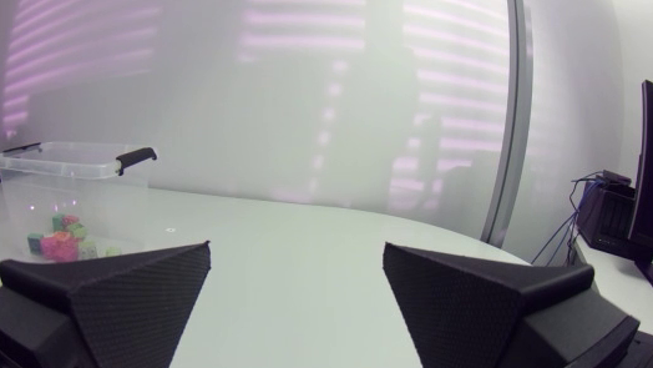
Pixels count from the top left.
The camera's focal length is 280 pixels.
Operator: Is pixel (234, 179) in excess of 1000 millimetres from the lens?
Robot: no
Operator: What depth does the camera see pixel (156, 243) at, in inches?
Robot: 17.5 inches
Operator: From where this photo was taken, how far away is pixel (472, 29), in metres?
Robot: 0.746 metres
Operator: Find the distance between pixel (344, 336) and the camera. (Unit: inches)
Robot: 12.5 inches
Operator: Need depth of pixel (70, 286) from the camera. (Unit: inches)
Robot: 1.4 inches
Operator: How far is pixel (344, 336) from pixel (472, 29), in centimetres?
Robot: 93.9 centimetres
